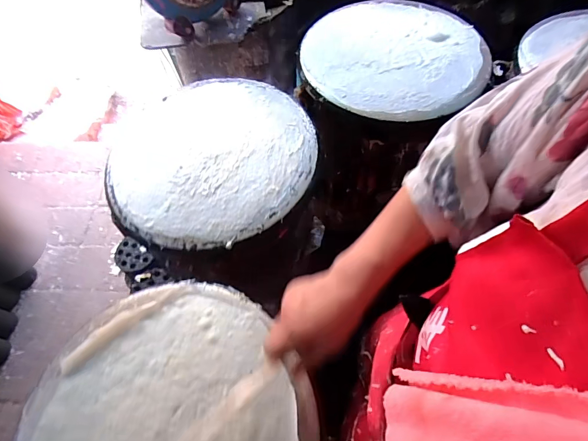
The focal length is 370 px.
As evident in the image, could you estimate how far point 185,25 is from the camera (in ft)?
2.54

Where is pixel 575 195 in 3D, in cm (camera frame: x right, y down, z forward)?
(16.7, -1.5, 22.2)

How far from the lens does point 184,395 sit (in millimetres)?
464

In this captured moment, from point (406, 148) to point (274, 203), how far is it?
1.060ft

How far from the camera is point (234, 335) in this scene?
50.3 cm

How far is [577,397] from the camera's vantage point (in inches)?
7.01

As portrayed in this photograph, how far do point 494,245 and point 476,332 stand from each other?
6.4 centimetres

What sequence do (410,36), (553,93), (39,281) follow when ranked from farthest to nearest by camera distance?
1. (39,281)
2. (410,36)
3. (553,93)

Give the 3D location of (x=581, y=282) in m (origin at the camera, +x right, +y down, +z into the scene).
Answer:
(0.149, 0.032, 0.196)

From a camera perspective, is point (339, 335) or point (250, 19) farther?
point (250, 19)

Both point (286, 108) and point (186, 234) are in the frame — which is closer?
point (186, 234)

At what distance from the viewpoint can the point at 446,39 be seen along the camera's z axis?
765 mm

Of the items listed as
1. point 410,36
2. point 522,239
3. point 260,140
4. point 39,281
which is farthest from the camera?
point 39,281

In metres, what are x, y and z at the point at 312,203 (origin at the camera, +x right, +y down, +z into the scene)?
(0.049, -0.047, 1.019)

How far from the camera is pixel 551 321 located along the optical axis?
8.36 inches

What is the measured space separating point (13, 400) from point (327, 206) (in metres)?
1.28

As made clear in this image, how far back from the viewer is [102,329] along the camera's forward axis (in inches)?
19.82

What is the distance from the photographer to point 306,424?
457 millimetres

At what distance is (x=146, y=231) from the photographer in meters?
0.59

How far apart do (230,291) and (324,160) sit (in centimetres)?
44.3

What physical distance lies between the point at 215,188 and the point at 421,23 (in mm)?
587

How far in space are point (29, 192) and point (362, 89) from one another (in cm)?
157.2
